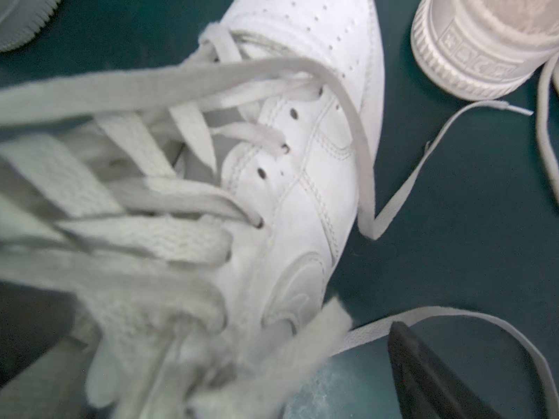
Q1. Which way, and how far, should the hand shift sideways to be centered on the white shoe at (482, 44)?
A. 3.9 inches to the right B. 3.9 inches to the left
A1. A

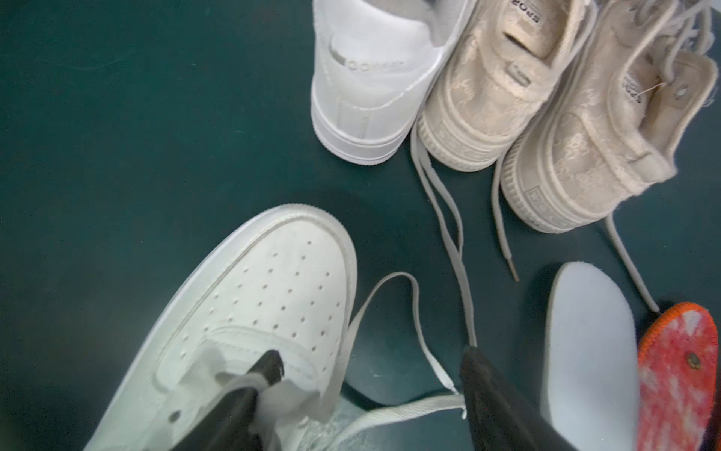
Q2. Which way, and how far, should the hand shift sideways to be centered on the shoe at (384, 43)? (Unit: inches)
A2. 0.3 inches to the right

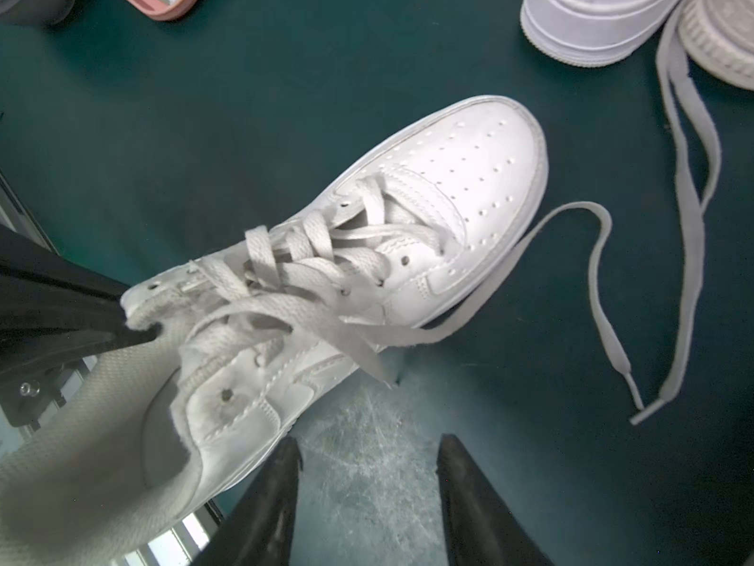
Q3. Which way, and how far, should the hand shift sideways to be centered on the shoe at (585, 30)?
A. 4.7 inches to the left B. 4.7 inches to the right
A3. B

